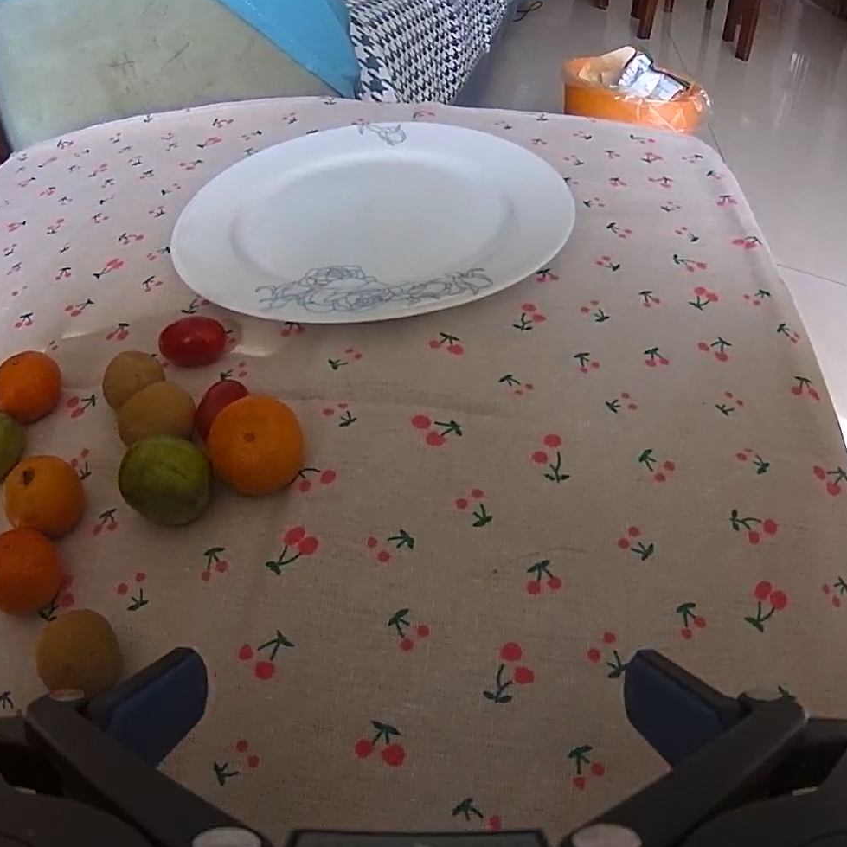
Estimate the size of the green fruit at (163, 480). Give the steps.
True size ≈ 2.9 cm
Edges: (162, 524), (166, 435)
Size in pixels = sqrt((166 - 162)^2 + (524 - 435)^2) = 89 px
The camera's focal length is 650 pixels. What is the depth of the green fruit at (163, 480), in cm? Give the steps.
Depth = focal length * true size / size in pixels = 650 * 2.9 / 89 = 21.2 cm
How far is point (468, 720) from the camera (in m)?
0.174
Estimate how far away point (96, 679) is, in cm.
16.9
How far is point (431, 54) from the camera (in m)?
0.668
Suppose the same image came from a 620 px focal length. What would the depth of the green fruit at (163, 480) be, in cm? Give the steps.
Depth = focal length * true size / size in pixels = 620 * 2.9 / 89 = 20.2 cm
